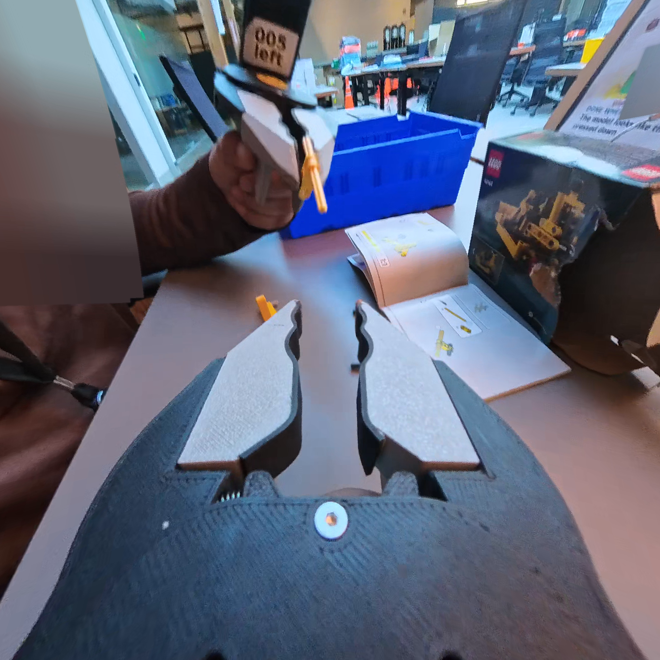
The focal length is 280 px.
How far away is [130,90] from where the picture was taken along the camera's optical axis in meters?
3.82

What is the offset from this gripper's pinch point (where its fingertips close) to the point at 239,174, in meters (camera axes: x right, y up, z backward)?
(-0.077, 0.119, -0.085)

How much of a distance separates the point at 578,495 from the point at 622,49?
35.3cm

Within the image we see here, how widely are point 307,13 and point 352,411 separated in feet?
0.98

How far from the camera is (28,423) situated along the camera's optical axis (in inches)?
8.72

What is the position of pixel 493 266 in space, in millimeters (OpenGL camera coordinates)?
(162, 63, -275)

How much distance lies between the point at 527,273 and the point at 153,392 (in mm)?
334

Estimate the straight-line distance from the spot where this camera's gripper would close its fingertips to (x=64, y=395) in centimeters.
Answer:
26.6

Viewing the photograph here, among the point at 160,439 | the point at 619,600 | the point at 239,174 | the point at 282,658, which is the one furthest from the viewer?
the point at 239,174

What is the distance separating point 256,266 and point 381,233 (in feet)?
0.56

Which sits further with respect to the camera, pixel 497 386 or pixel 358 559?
pixel 497 386

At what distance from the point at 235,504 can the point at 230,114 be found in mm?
222

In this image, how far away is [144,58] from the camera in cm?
442.3

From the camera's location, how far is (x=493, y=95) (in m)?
1.11

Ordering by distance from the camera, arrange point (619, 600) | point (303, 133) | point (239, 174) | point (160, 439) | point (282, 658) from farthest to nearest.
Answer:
point (239, 174)
point (303, 133)
point (619, 600)
point (160, 439)
point (282, 658)

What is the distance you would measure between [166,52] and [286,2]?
7.01m

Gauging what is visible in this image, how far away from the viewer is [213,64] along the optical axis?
4182 mm

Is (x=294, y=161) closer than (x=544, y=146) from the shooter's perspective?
Yes

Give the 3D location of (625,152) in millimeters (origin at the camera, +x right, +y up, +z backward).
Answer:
(179, 108, -168)

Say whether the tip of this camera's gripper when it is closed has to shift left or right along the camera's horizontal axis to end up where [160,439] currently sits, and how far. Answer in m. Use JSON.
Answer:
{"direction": "left", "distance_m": 0.041}

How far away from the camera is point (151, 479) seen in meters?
0.06

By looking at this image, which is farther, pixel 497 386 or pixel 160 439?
pixel 497 386

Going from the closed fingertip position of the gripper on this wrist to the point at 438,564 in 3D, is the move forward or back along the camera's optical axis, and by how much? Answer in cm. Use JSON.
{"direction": "back", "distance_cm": 10.8}

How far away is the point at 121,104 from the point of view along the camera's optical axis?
3465 millimetres

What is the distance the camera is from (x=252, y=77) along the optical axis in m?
0.21

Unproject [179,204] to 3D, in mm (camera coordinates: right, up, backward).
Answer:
(-174, 145, -319)

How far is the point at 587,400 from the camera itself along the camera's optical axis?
0.621 feet
